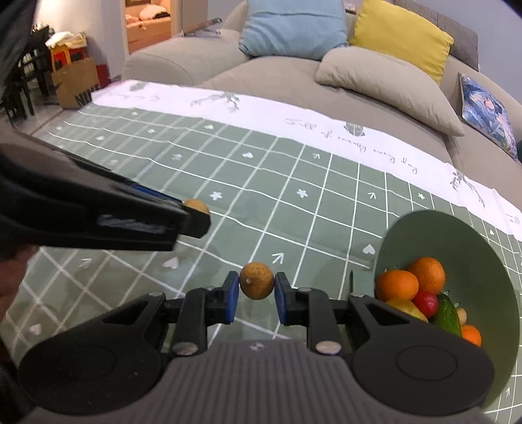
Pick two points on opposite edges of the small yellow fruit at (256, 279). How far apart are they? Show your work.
True span: about 2.4 cm
Endpoints: (256, 262), (256, 299)
Apparent span = 299 - 262 = 37 px
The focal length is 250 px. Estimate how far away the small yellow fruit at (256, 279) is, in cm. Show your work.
Distance from the camera = focal length * true span / apparent span = 250 * 2.4 / 37 = 16.2 cm
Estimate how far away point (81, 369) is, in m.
0.037
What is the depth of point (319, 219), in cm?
28.3
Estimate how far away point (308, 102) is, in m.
0.510
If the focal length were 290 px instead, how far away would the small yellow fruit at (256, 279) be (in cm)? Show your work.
Distance from the camera = focal length * true span / apparent span = 290 * 2.4 / 37 = 18.8 cm
